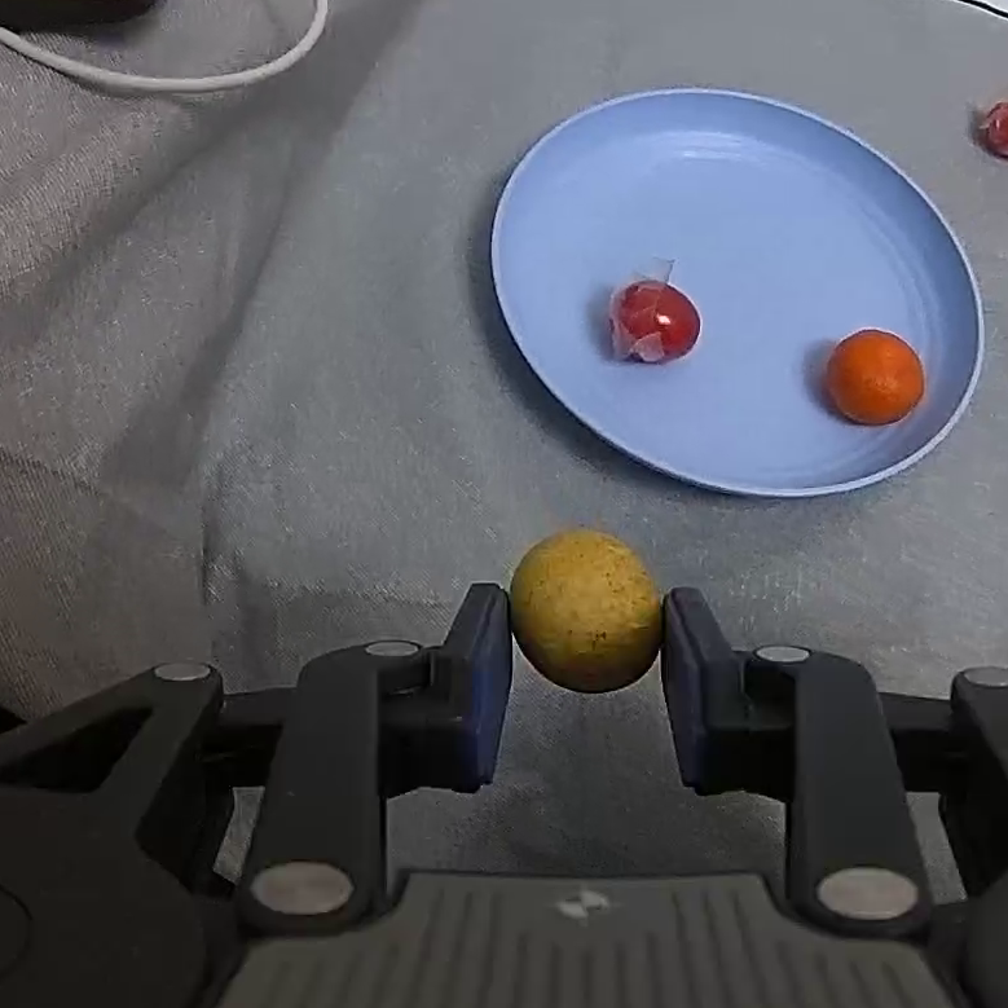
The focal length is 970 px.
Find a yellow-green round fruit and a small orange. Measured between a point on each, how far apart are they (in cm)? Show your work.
Yellow-green round fruit: at (586, 607), depth ≈ 13.7 cm
Small orange: at (874, 377), depth ≈ 34.4 cm
Difference in the image plane ≈ 11.0 cm
Depth difference = 34.4 - 13.7 = 20.7 cm
Distance = sqrt(difference in the image plane^2 + depth difference^2) = sqrt(11.0^2 + 20.7^2) = 23.4 cm
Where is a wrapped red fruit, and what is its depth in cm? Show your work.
Pixel: (654, 322)
Edge pixels: (610, 320), (699, 320)
Size in pixels = 699 - 610 = 89 px
Real size ≈ 3.3 cm
Distance from the camera = focal length * real size / size in pixels = 970 * 3.3 / 89 = 36.0 cm
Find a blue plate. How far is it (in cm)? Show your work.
Pixel: (748, 161)
Edge pixels: (525, 152), (946, 433)
Size in pixels = sqrt((946 - 525)^2 + (433 - 152)^2) = 506 px
Real size ≈ 19.7 cm
Distance from the camera = focal length * real size / size in pixels = 970 * 19.7 / 506 = 37.8 cm
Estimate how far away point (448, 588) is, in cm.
29.6
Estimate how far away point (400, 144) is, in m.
0.400
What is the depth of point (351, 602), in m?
0.287
